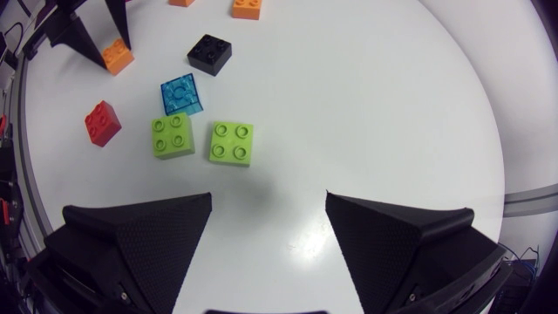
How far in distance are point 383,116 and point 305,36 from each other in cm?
12.8

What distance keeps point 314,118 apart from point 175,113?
0.124 meters

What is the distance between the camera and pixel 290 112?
0.180m

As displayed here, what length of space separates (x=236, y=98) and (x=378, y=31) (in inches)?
9.42

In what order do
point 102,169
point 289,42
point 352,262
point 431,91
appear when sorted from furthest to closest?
1. point 431,91
2. point 289,42
3. point 102,169
4. point 352,262

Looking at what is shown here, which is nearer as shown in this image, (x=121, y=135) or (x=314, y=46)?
(x=121, y=135)

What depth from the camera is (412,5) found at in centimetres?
29.2

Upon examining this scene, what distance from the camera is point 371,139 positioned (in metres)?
0.187

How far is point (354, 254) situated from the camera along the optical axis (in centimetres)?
7.8

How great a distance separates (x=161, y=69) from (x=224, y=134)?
0.110 metres

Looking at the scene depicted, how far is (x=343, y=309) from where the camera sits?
145mm

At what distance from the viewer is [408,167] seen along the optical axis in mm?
188

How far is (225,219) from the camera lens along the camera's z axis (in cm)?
15.3

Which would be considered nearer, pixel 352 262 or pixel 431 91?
pixel 352 262

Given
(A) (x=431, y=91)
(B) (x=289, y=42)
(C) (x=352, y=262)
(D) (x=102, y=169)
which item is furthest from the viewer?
(A) (x=431, y=91)

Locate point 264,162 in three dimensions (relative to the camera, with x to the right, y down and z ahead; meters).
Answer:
(-0.006, 0.013, 0.167)

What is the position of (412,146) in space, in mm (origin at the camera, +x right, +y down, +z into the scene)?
(169, 0, 195)

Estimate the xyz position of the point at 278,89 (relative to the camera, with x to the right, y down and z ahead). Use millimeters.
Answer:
(7, -55, 184)

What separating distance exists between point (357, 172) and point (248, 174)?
0.337ft

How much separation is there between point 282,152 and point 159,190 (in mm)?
112

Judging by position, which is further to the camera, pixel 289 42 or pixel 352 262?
pixel 289 42

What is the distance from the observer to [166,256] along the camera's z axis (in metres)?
0.060

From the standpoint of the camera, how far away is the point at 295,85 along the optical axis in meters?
0.187
